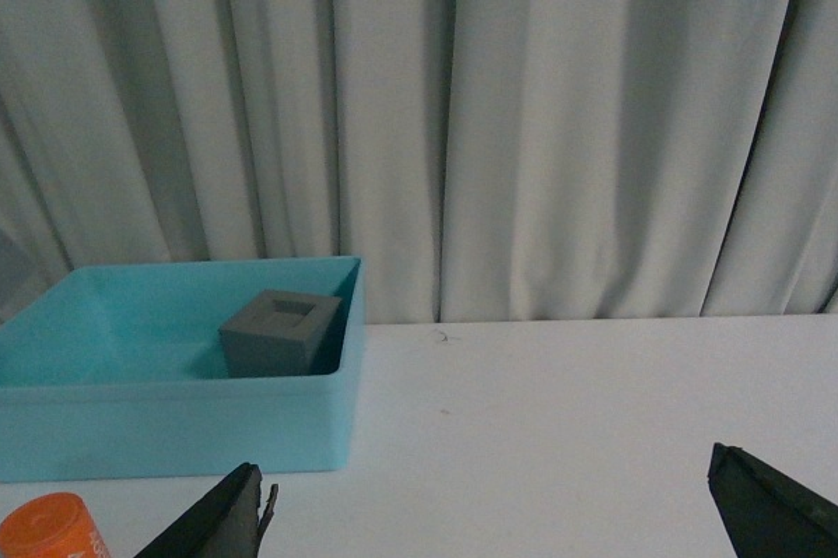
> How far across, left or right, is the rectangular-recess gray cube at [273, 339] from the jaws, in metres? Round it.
Left 0.14 metres
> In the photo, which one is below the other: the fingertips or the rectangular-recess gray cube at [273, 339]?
The fingertips
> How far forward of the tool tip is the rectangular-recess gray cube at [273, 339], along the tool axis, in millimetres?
358 millimetres
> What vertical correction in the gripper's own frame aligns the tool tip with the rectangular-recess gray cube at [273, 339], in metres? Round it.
Down 0.18 metres
